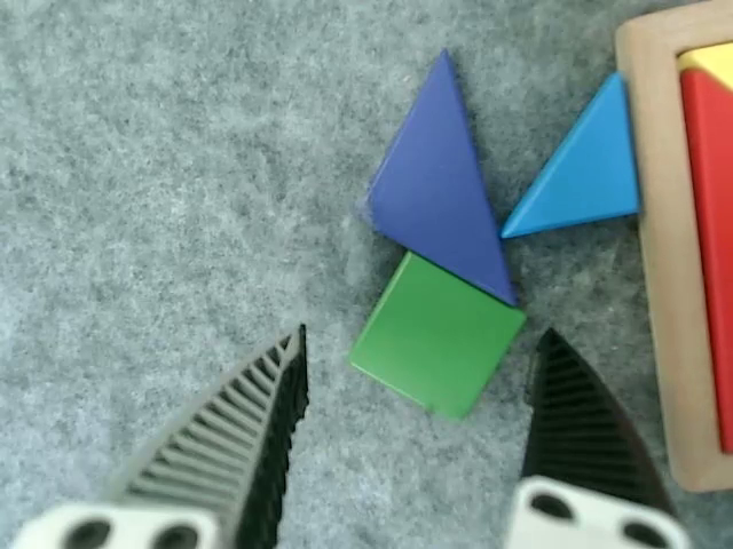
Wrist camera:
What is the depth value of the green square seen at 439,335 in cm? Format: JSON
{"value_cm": 13.4}
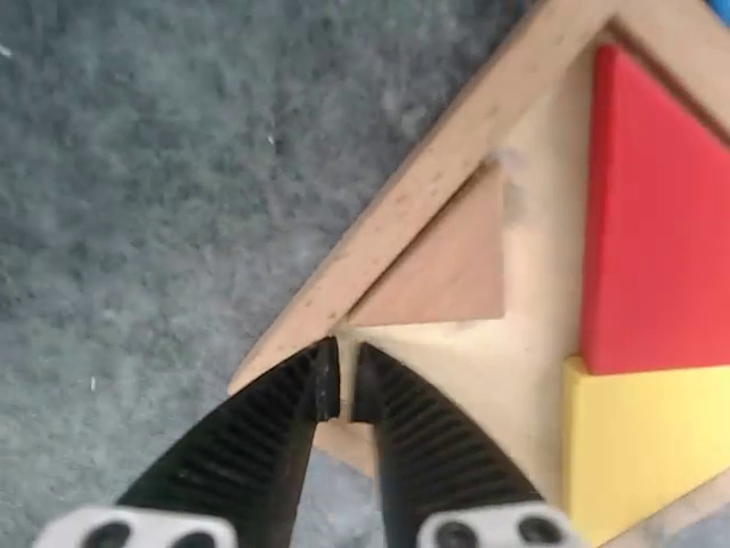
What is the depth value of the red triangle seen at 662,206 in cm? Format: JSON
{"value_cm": 9.7}
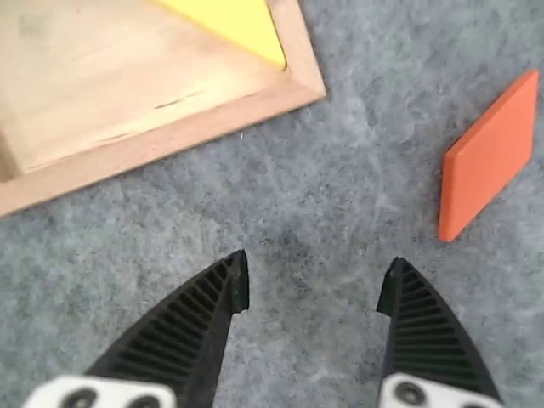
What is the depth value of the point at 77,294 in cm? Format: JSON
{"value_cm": 14.2}
